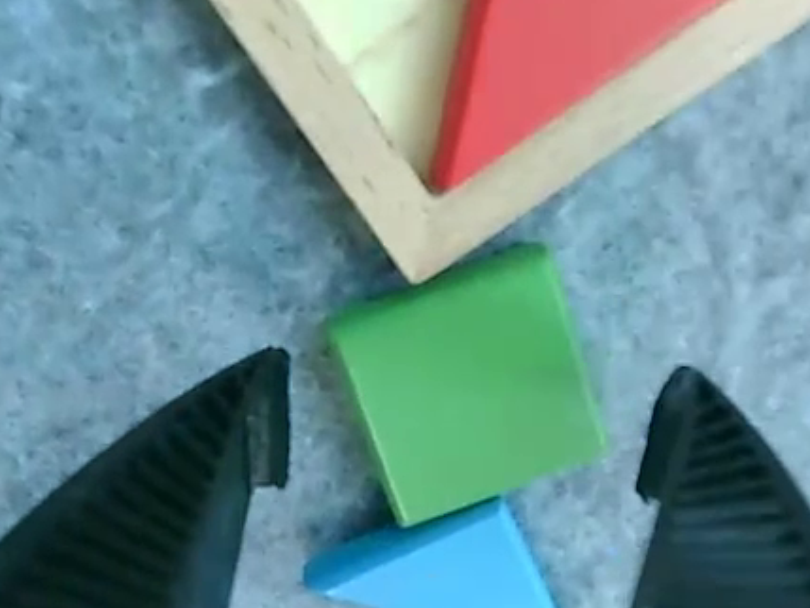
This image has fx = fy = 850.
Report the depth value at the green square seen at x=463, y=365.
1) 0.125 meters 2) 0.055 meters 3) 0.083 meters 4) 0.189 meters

1) 0.125 meters

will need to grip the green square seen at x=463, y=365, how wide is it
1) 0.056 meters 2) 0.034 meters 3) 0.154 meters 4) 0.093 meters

2) 0.034 meters

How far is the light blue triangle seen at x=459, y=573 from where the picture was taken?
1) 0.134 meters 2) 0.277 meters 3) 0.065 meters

1) 0.134 meters

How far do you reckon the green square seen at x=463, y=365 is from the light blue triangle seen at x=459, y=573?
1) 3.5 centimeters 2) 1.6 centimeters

1) 3.5 centimeters

